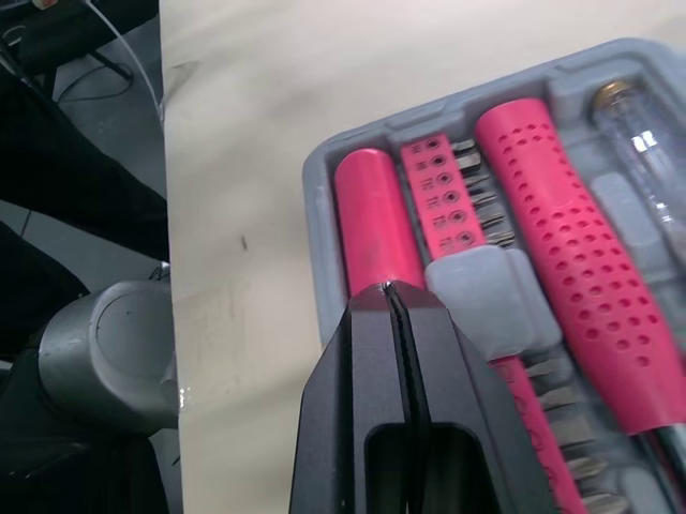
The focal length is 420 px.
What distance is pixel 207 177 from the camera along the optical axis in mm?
188

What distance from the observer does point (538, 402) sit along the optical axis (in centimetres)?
9.8

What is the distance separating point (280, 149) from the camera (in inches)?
7.16

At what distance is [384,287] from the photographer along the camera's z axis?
104 mm

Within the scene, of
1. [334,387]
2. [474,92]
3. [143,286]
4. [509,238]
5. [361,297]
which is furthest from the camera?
[143,286]

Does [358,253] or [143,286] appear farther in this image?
[143,286]

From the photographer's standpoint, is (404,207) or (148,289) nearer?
(404,207)

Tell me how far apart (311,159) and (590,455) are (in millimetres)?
117

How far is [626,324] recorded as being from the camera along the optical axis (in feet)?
0.312

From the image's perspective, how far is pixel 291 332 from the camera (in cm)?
13.7

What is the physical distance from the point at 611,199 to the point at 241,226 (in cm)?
12.6

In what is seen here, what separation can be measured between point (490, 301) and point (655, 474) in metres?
0.049

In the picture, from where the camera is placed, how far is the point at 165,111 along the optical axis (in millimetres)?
227

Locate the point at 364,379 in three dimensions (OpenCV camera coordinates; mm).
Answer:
(3, 18, 63)

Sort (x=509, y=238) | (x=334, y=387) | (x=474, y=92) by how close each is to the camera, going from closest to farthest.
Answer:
(x=334, y=387) < (x=509, y=238) < (x=474, y=92)

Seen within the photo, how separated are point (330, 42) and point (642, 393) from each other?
0.195 meters

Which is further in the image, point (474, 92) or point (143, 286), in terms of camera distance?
point (143, 286)

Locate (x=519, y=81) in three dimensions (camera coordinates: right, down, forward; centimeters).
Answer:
(5.6, -5.8, 13.7)

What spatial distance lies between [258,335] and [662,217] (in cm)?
12.2

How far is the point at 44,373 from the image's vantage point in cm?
23.6

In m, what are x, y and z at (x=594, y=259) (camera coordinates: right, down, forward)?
(0.061, 0.000, 0.104)

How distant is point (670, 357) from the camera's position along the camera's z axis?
3.54 inches

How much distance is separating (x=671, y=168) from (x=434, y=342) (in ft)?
0.312
